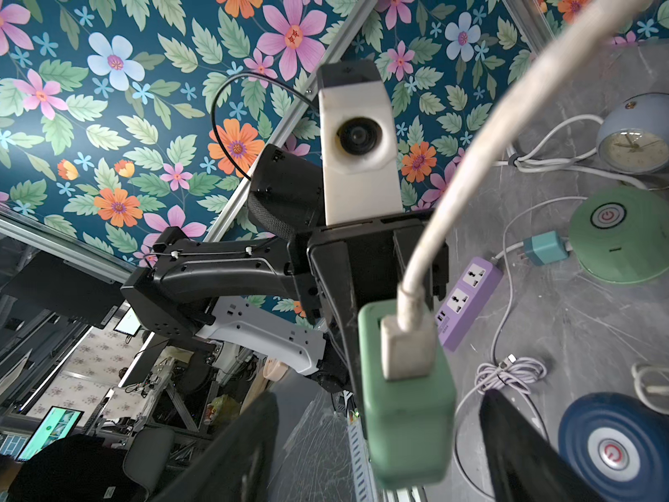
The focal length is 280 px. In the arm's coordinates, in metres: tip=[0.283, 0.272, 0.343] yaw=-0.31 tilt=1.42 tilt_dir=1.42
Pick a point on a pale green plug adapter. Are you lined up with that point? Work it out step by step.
Pale green plug adapter: pixel (409, 408)
Going straight down, the gripper lands at: (372, 404)
Offset right in the picture ≈ 0.014 m
Offset up in the picture ≈ -0.005 m
Picture right, in the arm's axes = (cos(yaw), sin(yaw)) = (cos(-0.31), sin(-0.31)) = (0.952, -0.305)
Picture up, in the arm's axes = (-sin(yaw), cos(yaw)) = (0.305, 0.952)
Move = offset right × picture right + offset up × picture up = 0.014 × (0.952, -0.305) + (-0.005) × (0.305, 0.952) = (0.012, -0.009) m
Goal = tip + move = (0.283, 0.272) + (0.012, -0.009) = (0.295, 0.263) m
Distance to move = √(0.012² + (-0.009)²) = 0.015 m
Lined up (within 0.02 m)? 0.015 < 0.02, so yes
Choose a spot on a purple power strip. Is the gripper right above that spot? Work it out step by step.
Purple power strip: pixel (476, 285)
Going straight down, the gripper lands at: (372, 404)
Offset right in the picture ≈ -0.056 m, after correcting for the viewing angle (in raw pixels, the point is right of the landing spot)
Offset up in the picture ≈ 0.284 m
Picture right, in the arm's axes = (cos(yaw), sin(yaw)) = (cos(-0.31), sin(-0.31)) = (0.952, -0.305)
Picture up, in the arm's axes = (-sin(yaw), cos(yaw)) = (0.305, 0.952)
Move = offset right × picture right + offset up × picture up = -0.056 × (0.952, -0.305) + 0.284 × (0.305, 0.952) = (0.033, 0.287) m
Goal = tip + move = (0.283, 0.272) + (0.033, 0.287) = (0.316, 0.559) m
Distance to move = √(0.033² + 0.287²) = 0.289 m
Lined up (within 0.02 m)? 0.289 ≥ 0.02, so no
